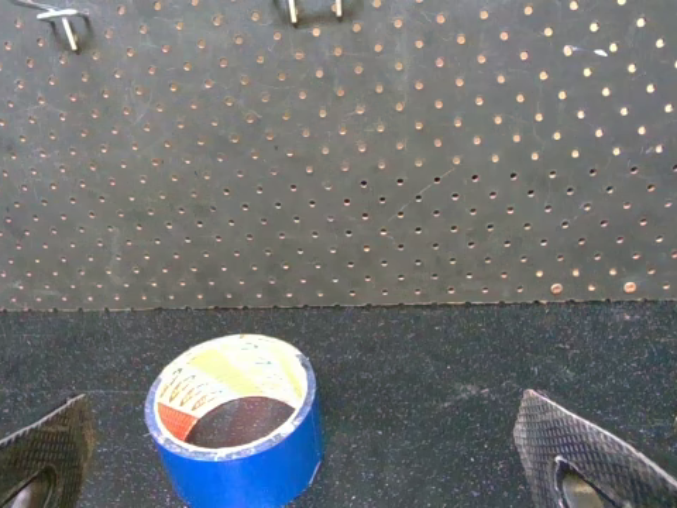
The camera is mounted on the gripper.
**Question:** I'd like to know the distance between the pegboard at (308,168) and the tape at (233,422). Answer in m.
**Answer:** About 0.178 m.

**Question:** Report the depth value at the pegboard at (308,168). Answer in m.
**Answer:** About 0.330 m.

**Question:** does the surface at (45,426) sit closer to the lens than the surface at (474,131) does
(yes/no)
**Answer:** Yes.

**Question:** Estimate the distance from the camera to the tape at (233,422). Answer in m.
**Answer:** About 0.284 m.

